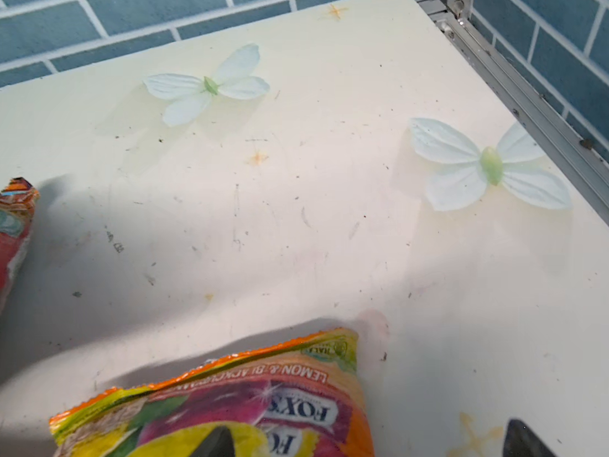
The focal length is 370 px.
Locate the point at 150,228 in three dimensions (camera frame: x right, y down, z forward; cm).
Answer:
(-9.6, 0.0, 25.9)

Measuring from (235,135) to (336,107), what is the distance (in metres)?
0.081

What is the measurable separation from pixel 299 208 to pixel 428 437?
141 millimetres

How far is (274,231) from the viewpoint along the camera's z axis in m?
0.236

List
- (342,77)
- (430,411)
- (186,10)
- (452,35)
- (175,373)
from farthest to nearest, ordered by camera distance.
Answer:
(186,10), (452,35), (342,77), (175,373), (430,411)

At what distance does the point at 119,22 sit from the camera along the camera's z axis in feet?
1.307

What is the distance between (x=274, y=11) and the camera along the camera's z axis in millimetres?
410

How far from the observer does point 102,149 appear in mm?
317

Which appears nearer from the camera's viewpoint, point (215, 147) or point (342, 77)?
point (215, 147)

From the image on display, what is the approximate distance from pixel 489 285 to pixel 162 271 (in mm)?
187

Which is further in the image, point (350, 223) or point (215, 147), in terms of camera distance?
point (215, 147)

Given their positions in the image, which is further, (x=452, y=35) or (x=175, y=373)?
(x=452, y=35)

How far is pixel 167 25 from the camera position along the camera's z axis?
0.407 m

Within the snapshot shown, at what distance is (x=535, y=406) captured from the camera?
0.492 ft

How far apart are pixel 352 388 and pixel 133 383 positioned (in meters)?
0.113

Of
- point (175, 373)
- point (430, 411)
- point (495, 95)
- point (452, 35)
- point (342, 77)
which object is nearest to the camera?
point (430, 411)

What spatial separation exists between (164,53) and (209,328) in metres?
0.288

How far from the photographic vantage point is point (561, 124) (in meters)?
0.293

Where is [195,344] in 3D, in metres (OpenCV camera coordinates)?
(-0.054, 0.057, 0.204)

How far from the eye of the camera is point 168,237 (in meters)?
0.250

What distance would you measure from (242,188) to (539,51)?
0.287m

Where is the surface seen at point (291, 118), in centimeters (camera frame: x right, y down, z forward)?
(-0.7, -8.0, 29.5)

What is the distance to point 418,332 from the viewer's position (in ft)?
0.592
